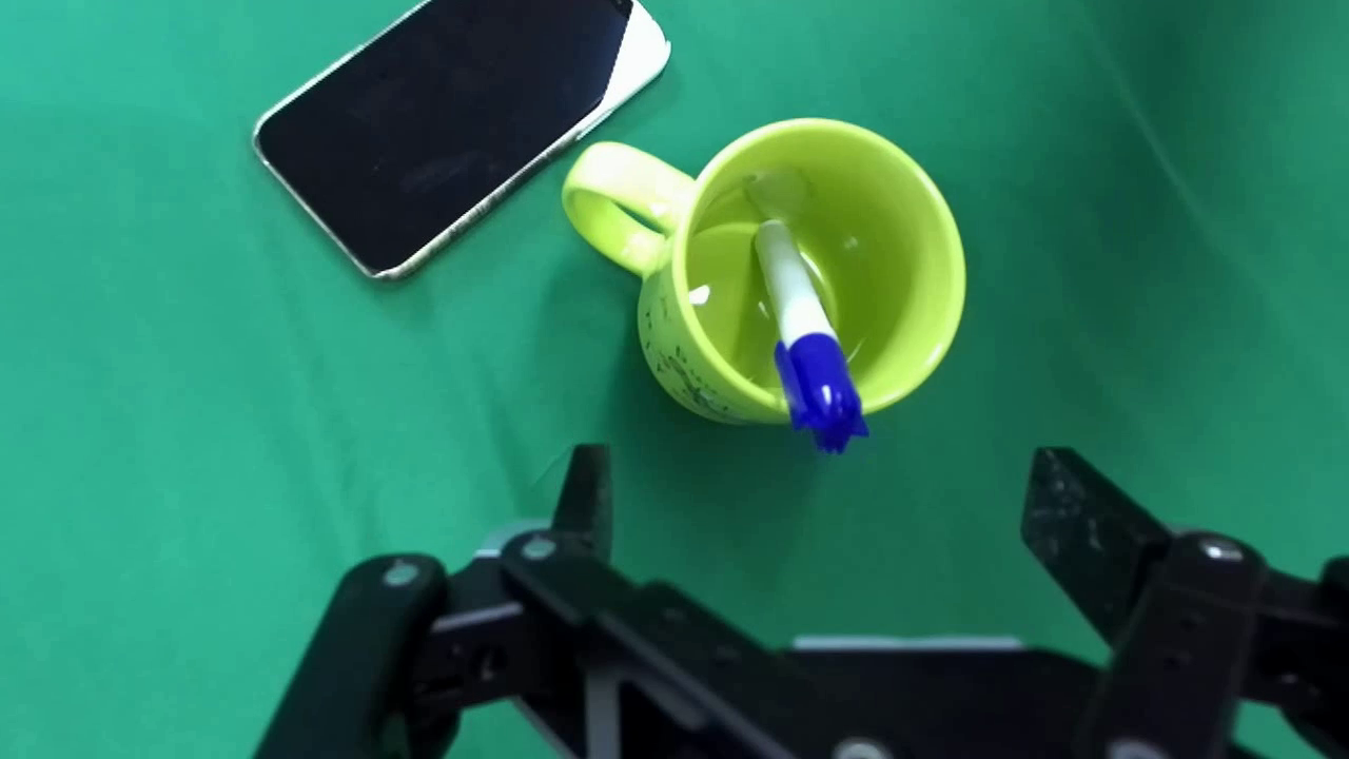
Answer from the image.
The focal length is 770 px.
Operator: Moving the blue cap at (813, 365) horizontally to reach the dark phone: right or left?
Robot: Left.
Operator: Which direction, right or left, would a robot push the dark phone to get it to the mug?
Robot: Right.
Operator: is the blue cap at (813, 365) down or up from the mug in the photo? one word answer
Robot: Down.
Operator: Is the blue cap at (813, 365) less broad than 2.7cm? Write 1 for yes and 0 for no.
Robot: 1
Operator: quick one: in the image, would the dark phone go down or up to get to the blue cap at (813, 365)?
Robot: Down.
